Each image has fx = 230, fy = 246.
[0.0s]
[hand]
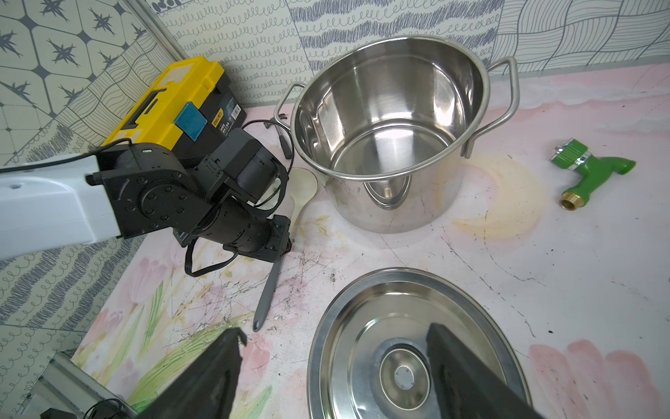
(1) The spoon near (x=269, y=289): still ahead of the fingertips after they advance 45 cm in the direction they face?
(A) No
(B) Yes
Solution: A
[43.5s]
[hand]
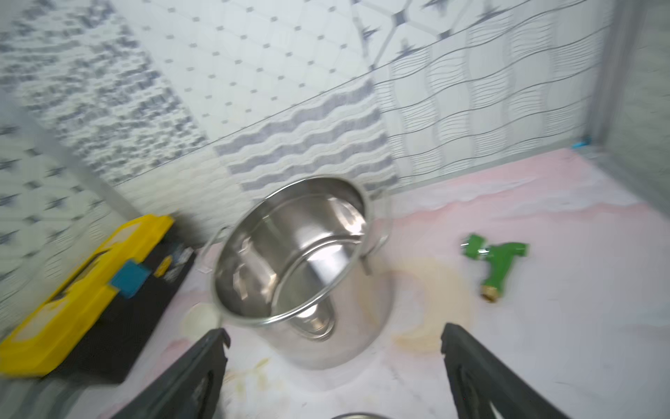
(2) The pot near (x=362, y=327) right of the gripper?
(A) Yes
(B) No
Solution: A
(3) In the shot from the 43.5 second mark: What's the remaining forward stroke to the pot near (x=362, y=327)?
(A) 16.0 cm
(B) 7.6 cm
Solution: A
